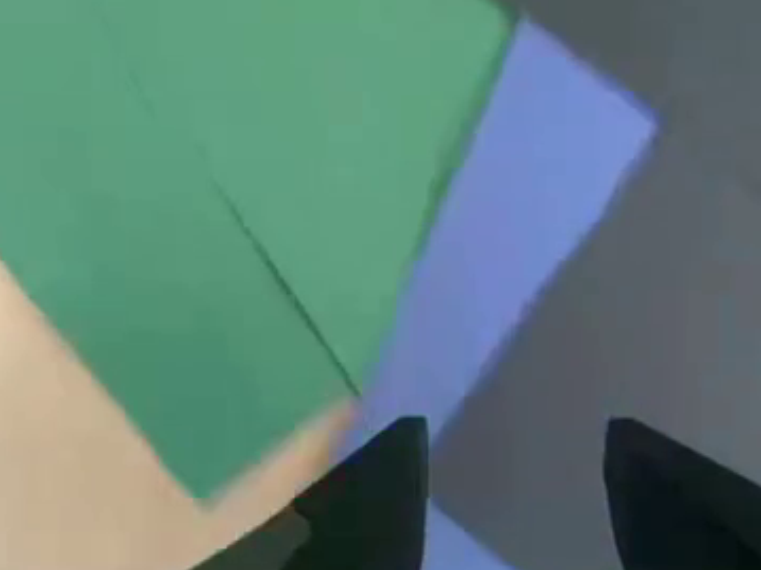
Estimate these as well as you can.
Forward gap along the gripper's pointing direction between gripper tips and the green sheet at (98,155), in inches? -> approx. 1.0 in
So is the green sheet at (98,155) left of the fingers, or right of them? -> left
